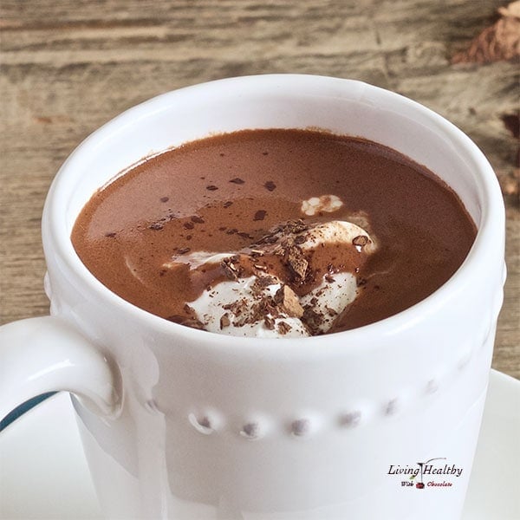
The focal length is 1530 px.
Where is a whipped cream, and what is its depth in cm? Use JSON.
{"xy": [281, 281], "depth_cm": 28.2}
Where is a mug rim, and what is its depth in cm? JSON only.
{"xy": [277, 344], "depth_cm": 25.3}
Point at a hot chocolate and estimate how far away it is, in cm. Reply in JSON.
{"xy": [273, 233], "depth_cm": 29.6}
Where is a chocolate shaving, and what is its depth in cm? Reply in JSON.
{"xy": [296, 262], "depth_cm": 28.4}
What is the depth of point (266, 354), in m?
0.253
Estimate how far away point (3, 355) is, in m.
0.258
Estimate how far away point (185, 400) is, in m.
0.262
